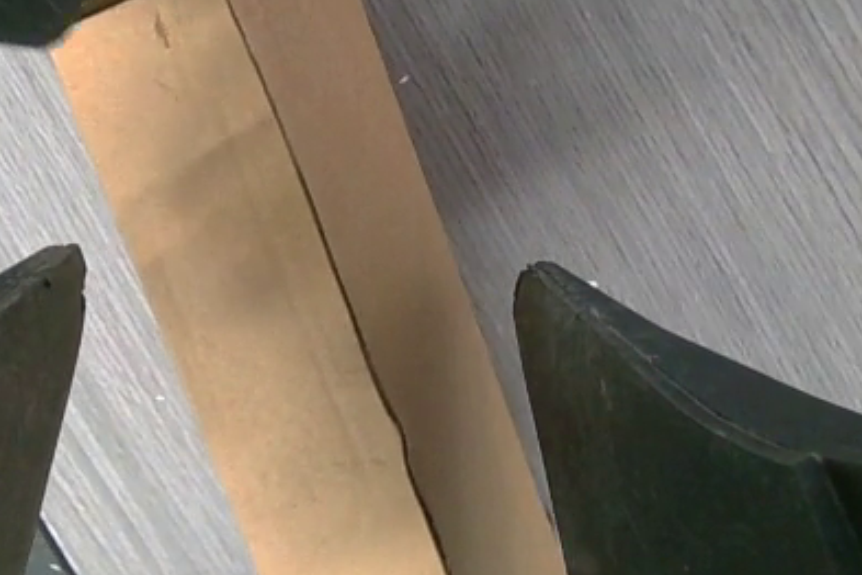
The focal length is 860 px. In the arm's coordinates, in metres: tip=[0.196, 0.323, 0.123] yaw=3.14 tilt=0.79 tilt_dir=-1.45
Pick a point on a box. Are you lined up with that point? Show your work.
Box: at (224, 73)
Spot straight below the gripper: (304, 262)
Error right in the image ≈ -0.014 m
Error up in the image ≈ 0.034 m
Image right, in the arm's axes = (cos(yaw), sin(yaw)) = (cos(3.14), sin(3.14)) = (-1.000, 0.002)
Image up, in the arm's axes = (-sin(yaw), cos(yaw)) = (-0.002, -1.000)
Move = error right · image right + error up · image up = -0.014 · (-1.000, 0.002) + 0.034 · (-0.002, -1.000) = (0.014, -0.034) m
Target = tip + move = (0.196, 0.323) + (0.014, -0.034) = (0.210, 0.289) m
Distance to move = √(0.014² + (-0.034)²) = 0.037 m
Lined up (within 0.02 m)? 0.037 ≥ 0.02, so no
